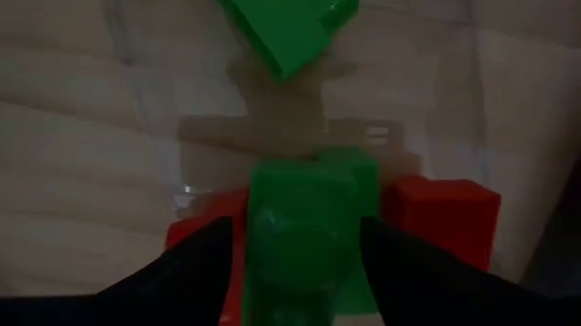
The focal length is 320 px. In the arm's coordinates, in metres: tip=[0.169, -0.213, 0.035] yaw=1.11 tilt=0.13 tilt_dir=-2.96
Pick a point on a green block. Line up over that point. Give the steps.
Green block: pixel (310, 222)
Spot straight below the gripper: (299, 228)
Offset right in the picture: about 0.003 m
Offset up in the picture: about 0.005 m
Picture right, in the arm's axes = (cos(yaw), sin(yaw)) = (cos(1.11), sin(1.11)) = (0.445, 0.896)
Picture up, in the arm's axes = (-sin(yaw), cos(yaw)) = (-0.896, 0.445)
Move = offset right * picture right + offset up * picture up = 0.003 * (0.445, 0.896) + 0.005 * (-0.896, 0.445) = (-0.003, 0.005) m
Target = tip + move = (0.169, -0.213) + (-0.003, 0.005) = (0.166, -0.208) m
Distance to move = sqrt((-0.003)^2 + 0.005^2) = 0.006 m
Lined up already (within 0.02 m)? 0.006 < 0.02, so yes
